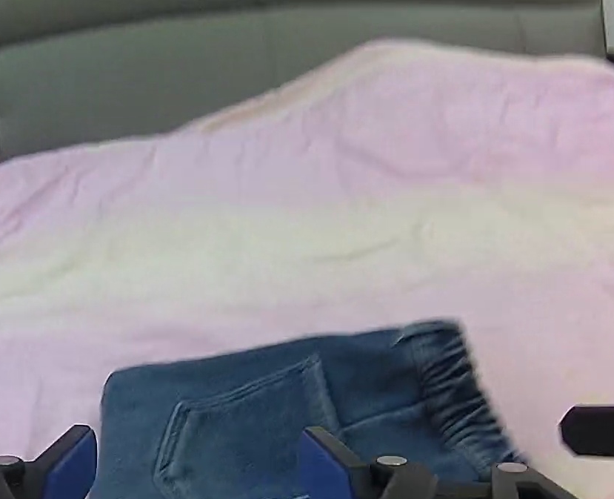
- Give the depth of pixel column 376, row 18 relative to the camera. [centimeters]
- 123.9 cm.
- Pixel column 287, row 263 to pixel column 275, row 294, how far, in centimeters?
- 6.5 cm.
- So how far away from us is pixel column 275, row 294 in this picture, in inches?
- 24.9 in.
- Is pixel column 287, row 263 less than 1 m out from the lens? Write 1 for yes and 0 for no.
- 1
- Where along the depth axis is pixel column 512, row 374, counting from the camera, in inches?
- 20.4 in.
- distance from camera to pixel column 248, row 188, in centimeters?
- 85.3 cm.
